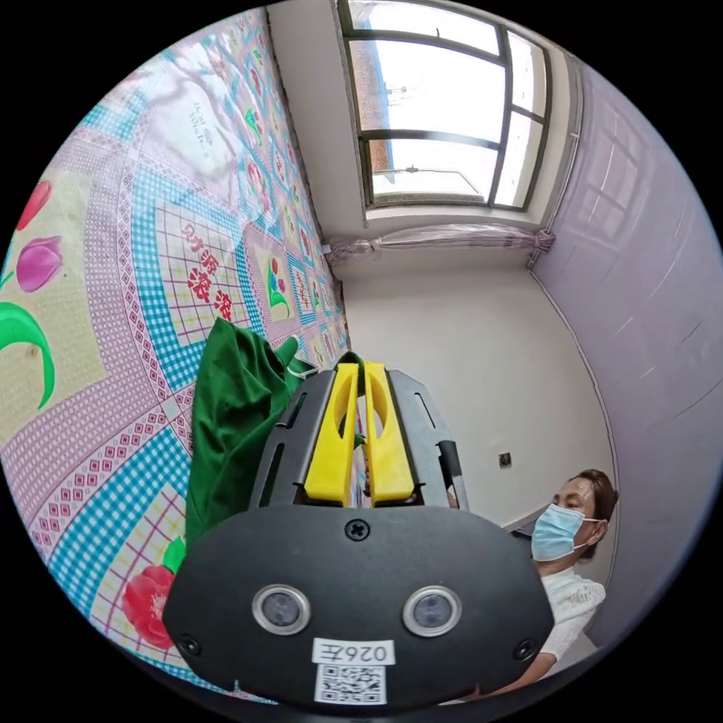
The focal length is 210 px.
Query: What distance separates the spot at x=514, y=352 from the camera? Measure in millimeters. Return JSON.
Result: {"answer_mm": 1724}
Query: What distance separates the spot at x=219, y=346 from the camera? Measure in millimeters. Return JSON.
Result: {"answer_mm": 267}
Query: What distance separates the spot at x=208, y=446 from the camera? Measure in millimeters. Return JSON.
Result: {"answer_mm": 205}
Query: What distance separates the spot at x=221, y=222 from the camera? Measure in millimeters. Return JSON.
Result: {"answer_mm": 293}
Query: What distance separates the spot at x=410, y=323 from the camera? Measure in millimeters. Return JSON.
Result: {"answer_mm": 1981}
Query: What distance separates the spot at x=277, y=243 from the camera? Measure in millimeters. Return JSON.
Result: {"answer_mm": 601}
